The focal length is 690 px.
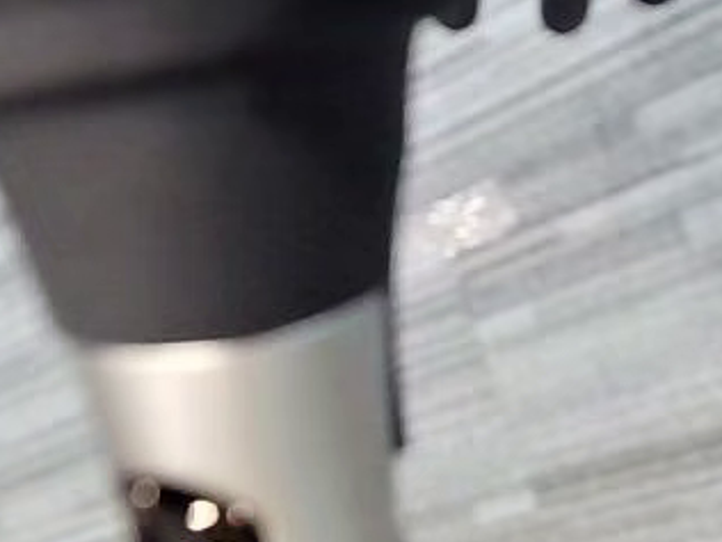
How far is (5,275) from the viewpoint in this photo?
1.024 metres

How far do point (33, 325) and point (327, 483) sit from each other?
1.021 m

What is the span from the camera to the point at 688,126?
0.532 meters

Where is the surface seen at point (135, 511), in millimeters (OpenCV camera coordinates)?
(-20, 21, 67)

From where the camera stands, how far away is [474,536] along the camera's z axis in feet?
2.137

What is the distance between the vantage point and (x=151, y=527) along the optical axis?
0.217ft

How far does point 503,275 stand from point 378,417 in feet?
1.867

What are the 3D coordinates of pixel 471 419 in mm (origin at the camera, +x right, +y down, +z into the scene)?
(103, 135, 647)

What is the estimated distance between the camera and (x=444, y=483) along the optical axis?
2.184 ft

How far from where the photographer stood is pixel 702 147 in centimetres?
52.8

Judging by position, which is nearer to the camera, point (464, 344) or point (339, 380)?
point (339, 380)

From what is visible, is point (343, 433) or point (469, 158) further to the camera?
point (469, 158)

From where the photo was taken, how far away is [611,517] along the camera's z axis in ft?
1.910

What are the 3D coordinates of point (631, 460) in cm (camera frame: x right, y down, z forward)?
(22.5, 15.8, 57.1)

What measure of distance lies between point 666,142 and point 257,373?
22.09 inches

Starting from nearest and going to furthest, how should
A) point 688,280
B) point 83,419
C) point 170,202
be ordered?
point 170,202, point 688,280, point 83,419

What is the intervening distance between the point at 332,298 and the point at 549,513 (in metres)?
0.612

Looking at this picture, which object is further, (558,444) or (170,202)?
(558,444)

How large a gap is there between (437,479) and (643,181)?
33.6cm

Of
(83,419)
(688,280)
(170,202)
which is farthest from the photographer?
(83,419)

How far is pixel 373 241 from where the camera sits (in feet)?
0.202

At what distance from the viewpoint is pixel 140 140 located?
50mm

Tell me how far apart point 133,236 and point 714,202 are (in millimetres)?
563
